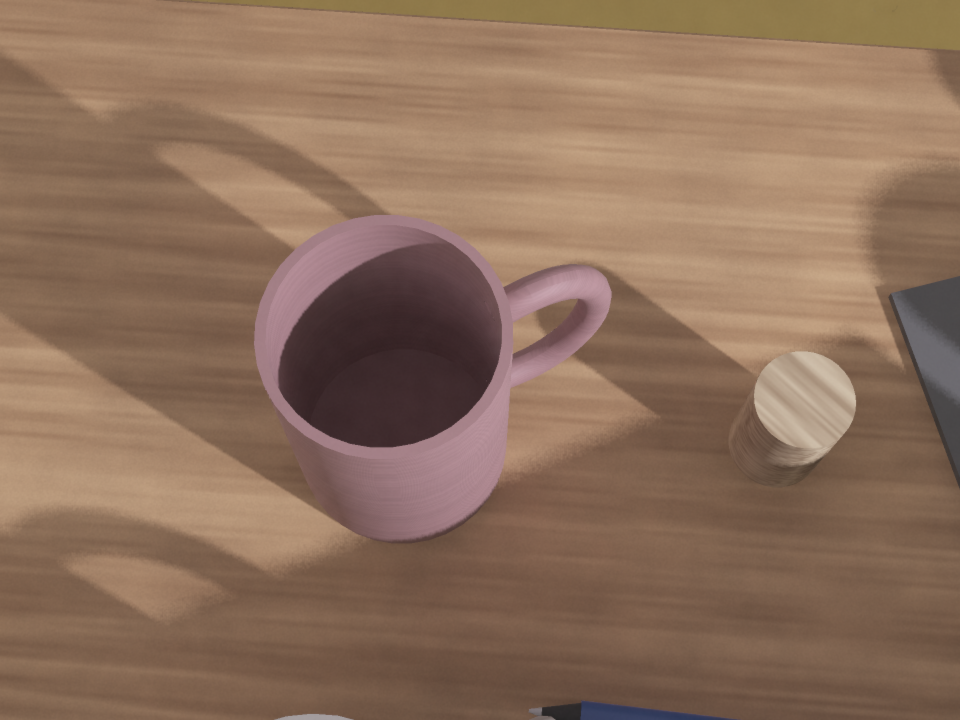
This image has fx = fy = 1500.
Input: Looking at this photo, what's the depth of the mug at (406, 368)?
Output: ~50.0 cm
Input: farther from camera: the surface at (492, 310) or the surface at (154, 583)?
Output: the surface at (154, 583)
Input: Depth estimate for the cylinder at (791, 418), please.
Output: ~44.8 cm
